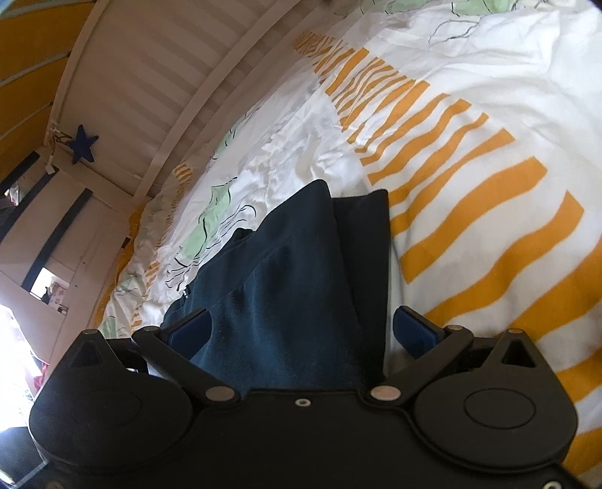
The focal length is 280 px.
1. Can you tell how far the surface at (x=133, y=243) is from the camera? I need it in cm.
119.6 cm
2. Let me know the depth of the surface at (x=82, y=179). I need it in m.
1.173 m
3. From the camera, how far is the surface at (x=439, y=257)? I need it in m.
0.122 m
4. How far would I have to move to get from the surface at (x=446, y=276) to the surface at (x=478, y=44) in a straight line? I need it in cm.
20.4 cm
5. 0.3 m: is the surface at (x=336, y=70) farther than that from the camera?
yes
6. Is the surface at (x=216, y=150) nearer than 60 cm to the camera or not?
no
